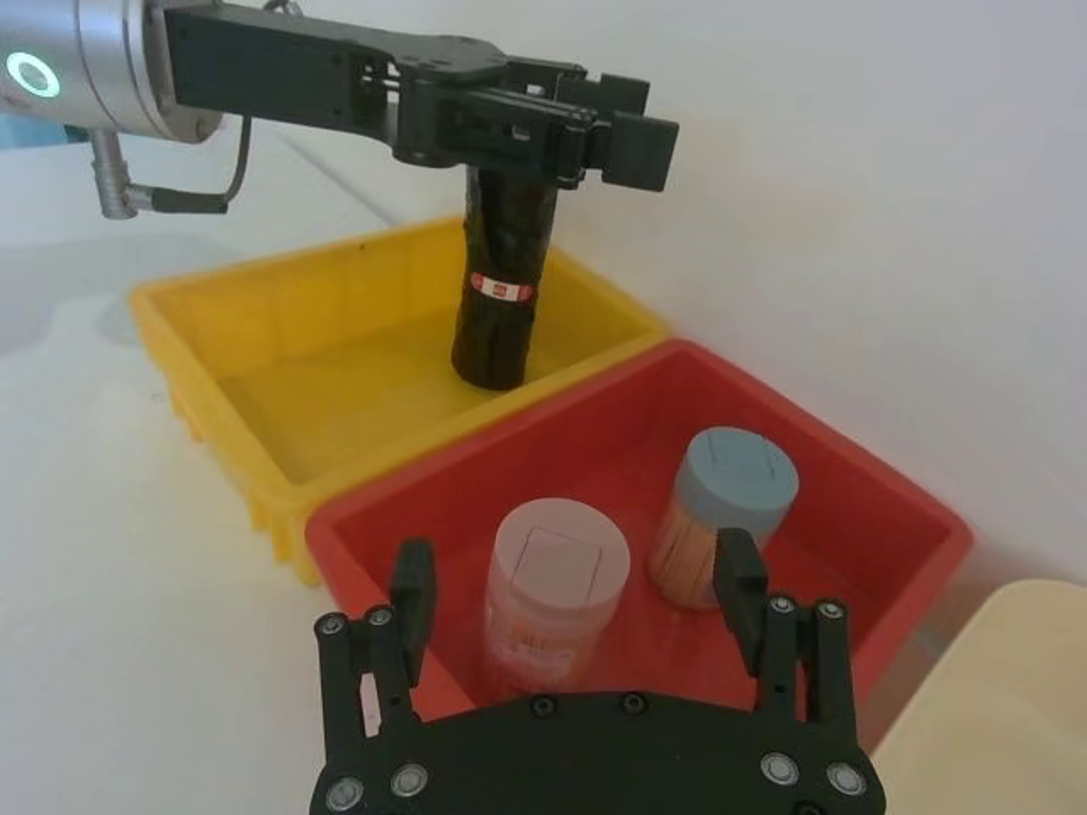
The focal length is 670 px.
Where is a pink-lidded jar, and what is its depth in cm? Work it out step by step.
Location: (561, 564)
Edge pixels: (487, 590), (615, 606)
Apparent span = √((615 - 487)² + (606 - 590)²) = 129 px
Actual span ≈ 4.4 cm
Distance from the camera = focal length · actual span / apparent span = 670 · 4.4 / 129 = 22.9 cm
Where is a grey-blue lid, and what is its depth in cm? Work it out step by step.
Location: (737, 479)
Edge pixels: (684, 462), (792, 502)
Apparent span = √((792 - 684)² + (502 - 462)²) = 115 px
Actual span ≈ 4.5 cm
Distance from the camera = focal length · actual span / apparent span = 670 · 4.5 / 115 = 26.2 cm
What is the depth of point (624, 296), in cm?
40.1
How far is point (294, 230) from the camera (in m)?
0.538
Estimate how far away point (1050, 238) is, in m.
0.248
